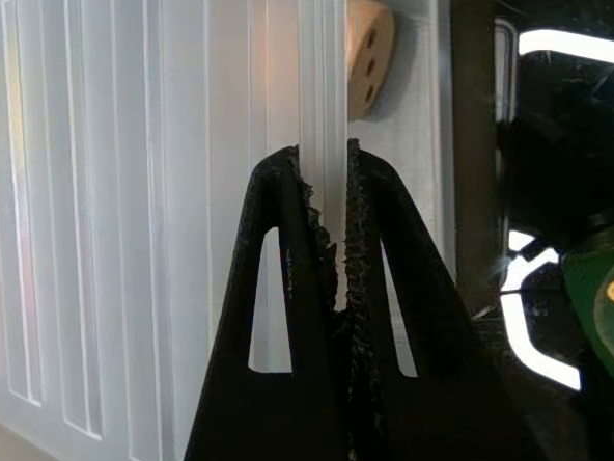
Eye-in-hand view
Operator: Looking at this photo, what's the depth of the spot at (584, 47) in cm? Tell me briefly.
Robot: About 24.9 cm from the camera.
Operator: Looking at this photo, what's the depth of the spot at (27, 386) in cm? Tell me briefly.
Robot: About 22.1 cm from the camera.
Operator: Looking at this photo, what's the depth of the spot at (194, 212) in cm? Tell me briefly.
Robot: About 17.0 cm from the camera.
Operator: Looking at this photo, what's the depth of the spot at (123, 160) in cm? Tell me briefly.
Robot: About 17.9 cm from the camera.
Operator: Looking at this photo, what's the depth of the spot at (232, 121) in cm? Tell me briefly.
Robot: About 15.9 cm from the camera.
Operator: Looking at this photo, what's the depth of the spot at (144, 434) in cm? Tell me briefly.
Robot: About 19.2 cm from the camera.
